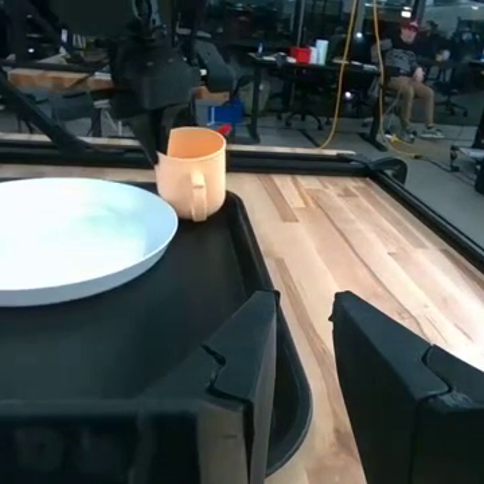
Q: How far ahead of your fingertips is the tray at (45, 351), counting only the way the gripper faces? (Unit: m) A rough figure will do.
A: About 0.17m.
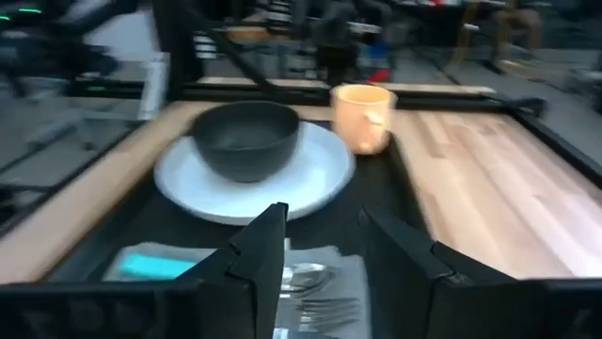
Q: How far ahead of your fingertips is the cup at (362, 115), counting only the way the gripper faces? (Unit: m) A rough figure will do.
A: About 0.33m.
